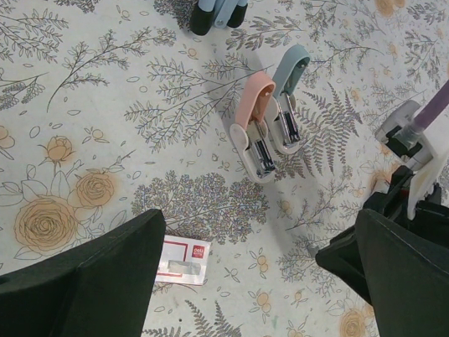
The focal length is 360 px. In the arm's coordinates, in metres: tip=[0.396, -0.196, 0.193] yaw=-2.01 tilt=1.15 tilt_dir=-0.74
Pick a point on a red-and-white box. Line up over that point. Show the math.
Red-and-white box: pixel (185, 251)
Spot straight below the gripper: (146, 223)
Gap right in the picture ≈ 0.029 m
Gap up in the picture ≈ -0.023 m
Picture right, in the arm's axes = (cos(yaw), sin(yaw)) = (cos(-2.01), sin(-2.01)) = (-0.425, -0.905)
Picture up, in the arm's axes = (-sin(yaw), cos(yaw)) = (0.905, -0.425)
Move = gap right * picture right + gap up * picture up = 0.029 * (-0.425, -0.905) + (-0.023) * (0.905, -0.425) = (-0.033, -0.016) m
Goal = tip + move = (0.396, -0.196) + (-0.033, -0.016) = (0.363, -0.212) m
Distance to move = sqrt((-0.033)^2 + (-0.016)^2) = 0.037 m
Lined up before moving (within 0.02 m)? 0.037 >= 0.02, so no
